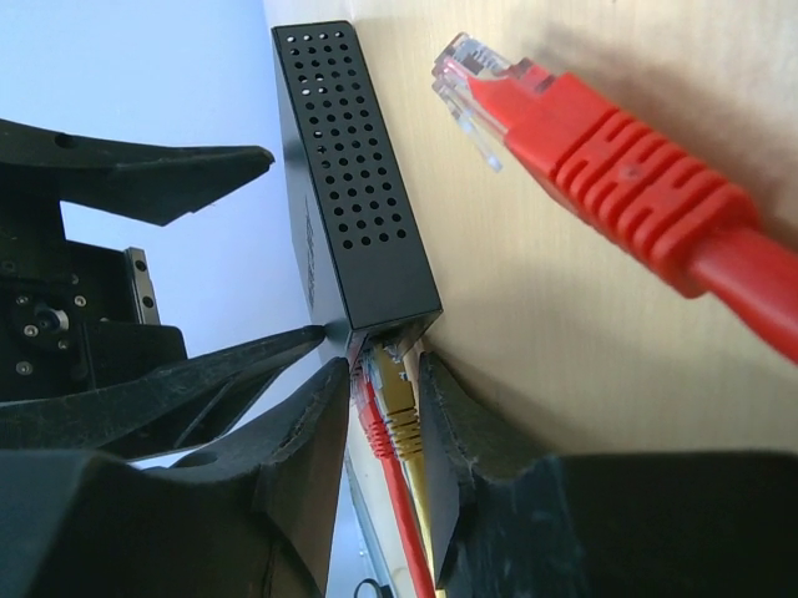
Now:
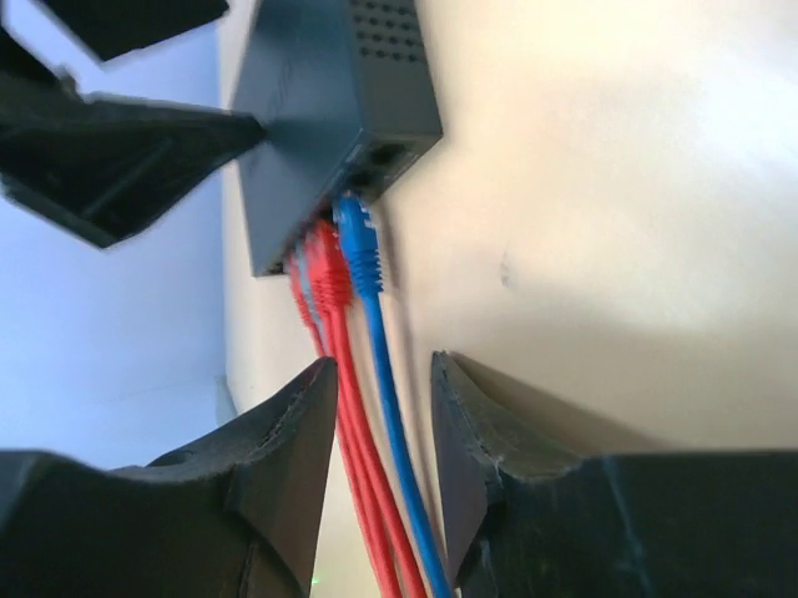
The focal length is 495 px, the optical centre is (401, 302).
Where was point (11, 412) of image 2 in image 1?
hidden
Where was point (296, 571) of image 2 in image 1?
on the gripper
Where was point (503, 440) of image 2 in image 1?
on the gripper
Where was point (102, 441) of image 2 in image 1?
hidden
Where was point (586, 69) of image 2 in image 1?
[504, 189]
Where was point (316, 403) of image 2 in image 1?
on the gripper
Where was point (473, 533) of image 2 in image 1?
on the gripper
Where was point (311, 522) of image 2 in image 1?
on the gripper
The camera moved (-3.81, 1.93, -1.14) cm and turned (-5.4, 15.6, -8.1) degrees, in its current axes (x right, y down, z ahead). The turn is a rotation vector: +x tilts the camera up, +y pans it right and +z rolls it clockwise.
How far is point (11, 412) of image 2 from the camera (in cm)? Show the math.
Match in image 1: hidden, so can't triangulate
Estimated depth ≈ 51.6 cm
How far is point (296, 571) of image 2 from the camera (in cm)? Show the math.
Match in image 1: it moves with the camera, so can't triangulate
Estimated depth ≈ 8.9 cm
